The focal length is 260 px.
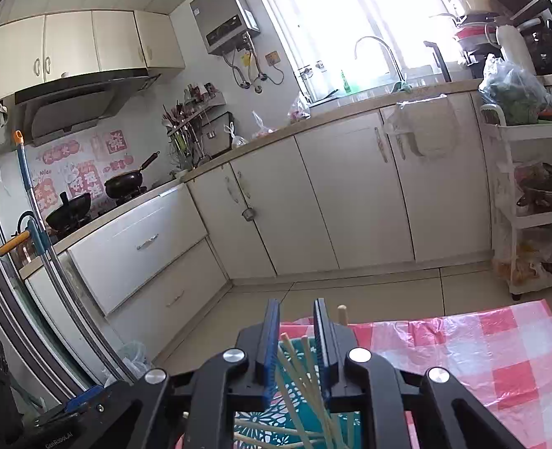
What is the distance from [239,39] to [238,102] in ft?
1.499

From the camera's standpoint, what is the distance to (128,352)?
859 mm

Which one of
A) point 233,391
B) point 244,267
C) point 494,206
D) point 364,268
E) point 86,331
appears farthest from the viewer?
point 244,267

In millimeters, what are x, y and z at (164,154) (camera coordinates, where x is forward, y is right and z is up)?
(1876, -899, 571)

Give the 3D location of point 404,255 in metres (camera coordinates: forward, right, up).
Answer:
(1.016, 0.563, -0.131)

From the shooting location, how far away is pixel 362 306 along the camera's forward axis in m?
0.999

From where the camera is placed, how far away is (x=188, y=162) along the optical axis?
181.4 cm

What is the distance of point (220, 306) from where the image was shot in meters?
1.448

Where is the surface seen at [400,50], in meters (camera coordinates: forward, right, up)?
(1.101, 0.684, 1.035)

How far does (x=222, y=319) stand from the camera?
131.4 centimetres

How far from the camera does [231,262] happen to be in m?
1.511

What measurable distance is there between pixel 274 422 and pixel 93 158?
1.863 m

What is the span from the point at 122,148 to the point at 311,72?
141.5cm

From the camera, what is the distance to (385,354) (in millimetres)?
286

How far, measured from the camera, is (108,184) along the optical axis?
127.3 centimetres

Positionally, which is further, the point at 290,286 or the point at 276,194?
the point at 290,286

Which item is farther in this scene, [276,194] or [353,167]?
[276,194]

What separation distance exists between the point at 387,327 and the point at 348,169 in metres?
0.760

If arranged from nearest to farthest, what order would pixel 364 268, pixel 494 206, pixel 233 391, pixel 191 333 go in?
pixel 233 391 → pixel 494 206 → pixel 364 268 → pixel 191 333

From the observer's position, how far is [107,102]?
1.289 meters

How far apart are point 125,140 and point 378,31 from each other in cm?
184.9

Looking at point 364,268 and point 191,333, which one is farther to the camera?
point 191,333

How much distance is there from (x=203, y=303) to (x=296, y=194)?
823mm
